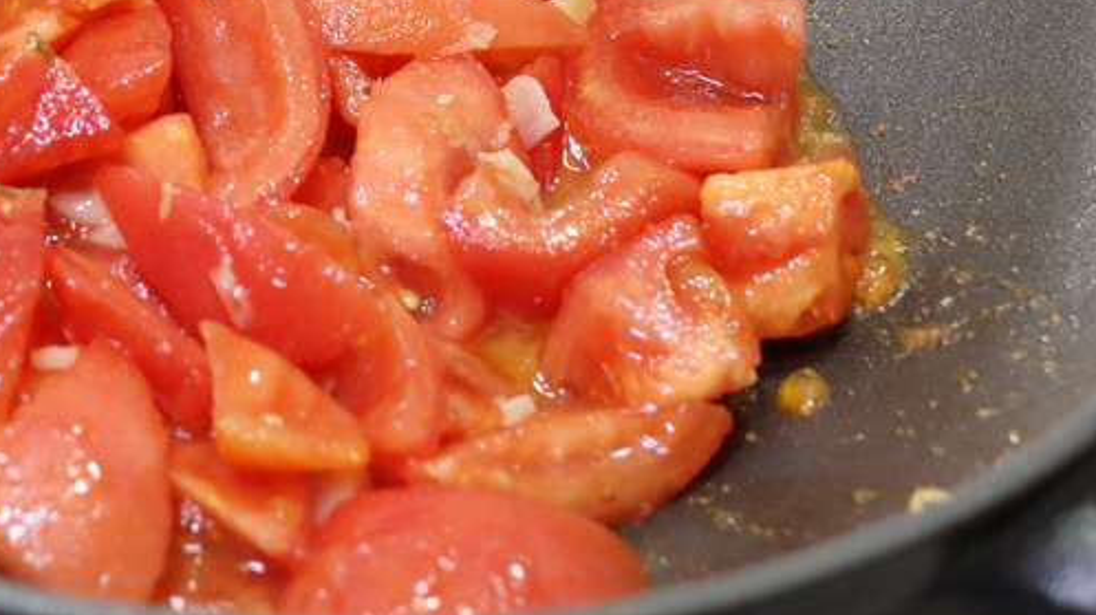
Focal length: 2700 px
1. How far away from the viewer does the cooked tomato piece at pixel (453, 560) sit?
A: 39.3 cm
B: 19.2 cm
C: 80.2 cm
A: 39.3 cm
